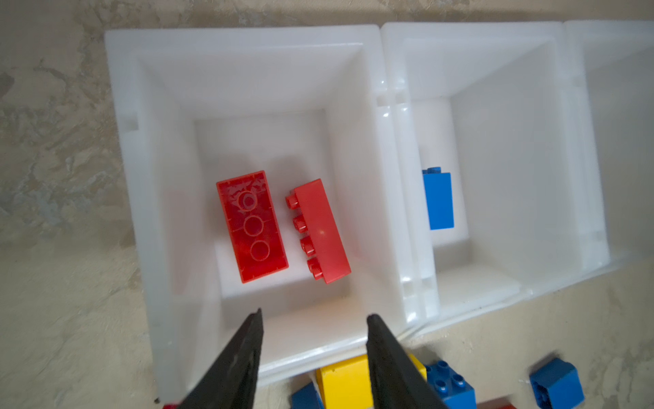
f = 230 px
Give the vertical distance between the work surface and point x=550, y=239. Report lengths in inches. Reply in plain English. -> It's 2.5 inches up.
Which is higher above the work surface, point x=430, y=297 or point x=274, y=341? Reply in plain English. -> It's point x=430, y=297.
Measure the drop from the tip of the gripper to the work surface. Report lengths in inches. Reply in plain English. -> The drop is 3.5 inches.
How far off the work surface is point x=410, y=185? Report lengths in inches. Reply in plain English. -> Its height is 3.2 inches.
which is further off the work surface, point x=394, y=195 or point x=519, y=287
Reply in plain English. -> It's point x=394, y=195.
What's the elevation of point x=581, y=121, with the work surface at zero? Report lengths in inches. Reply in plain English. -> It's 3.1 inches up.
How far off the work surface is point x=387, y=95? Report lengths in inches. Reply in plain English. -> It's 3.1 inches up.
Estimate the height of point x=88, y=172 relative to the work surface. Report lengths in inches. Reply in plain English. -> Its height is 0.0 inches.
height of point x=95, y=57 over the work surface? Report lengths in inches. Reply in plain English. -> It's 0.0 inches up.
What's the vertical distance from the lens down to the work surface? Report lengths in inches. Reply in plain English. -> It's 7.2 inches up.
